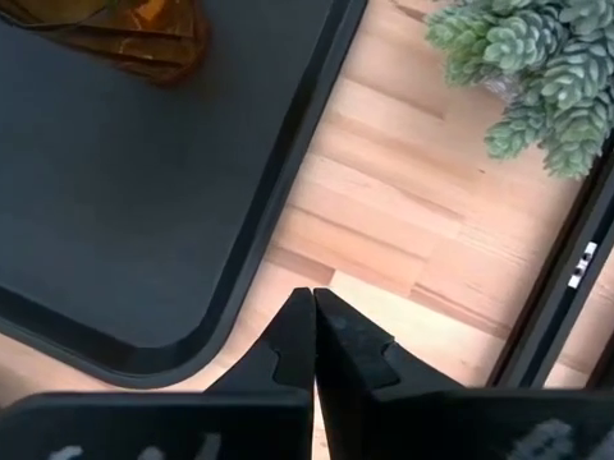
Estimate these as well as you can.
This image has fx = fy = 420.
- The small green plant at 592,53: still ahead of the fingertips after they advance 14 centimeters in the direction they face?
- No
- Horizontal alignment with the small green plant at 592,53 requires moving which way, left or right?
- Right
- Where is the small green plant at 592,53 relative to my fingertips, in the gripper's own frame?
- Right: 10.2 centimeters, up: 6.4 centimeters, forward: 6.3 centimeters
